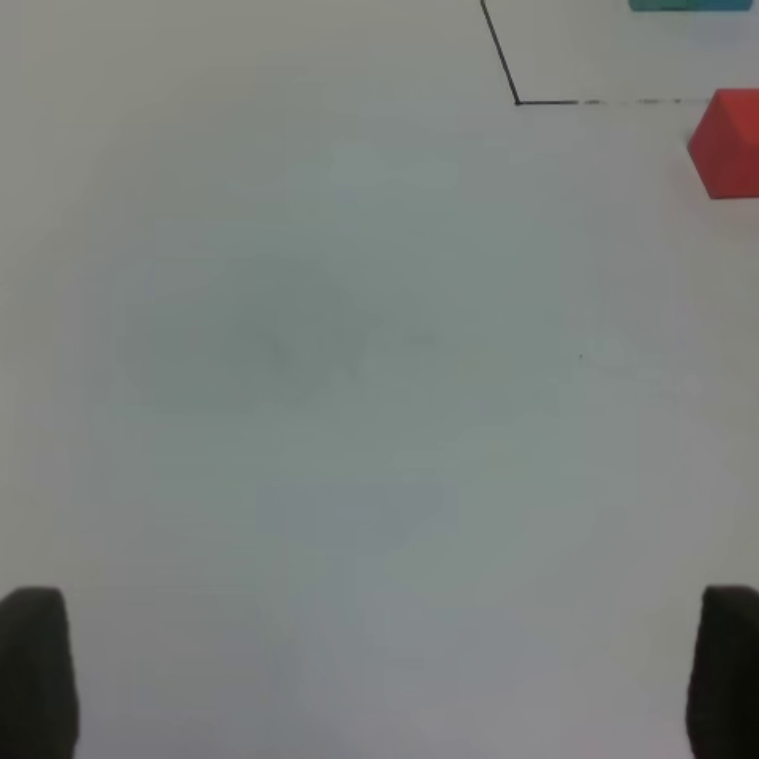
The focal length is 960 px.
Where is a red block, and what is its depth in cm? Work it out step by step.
Location: (748, 146)
Endpoints: (749, 91), (752, 197)
Size in the image = √((752 − 749)² + (197 − 91)²) = 106 px
Real size ≈ 5.3 cm
Distance = focal length × real size / size in the image = 960 × 5.3 / 106 = 48.0 cm
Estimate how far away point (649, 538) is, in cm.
38.9
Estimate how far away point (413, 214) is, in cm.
48.1
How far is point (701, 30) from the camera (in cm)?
59.5
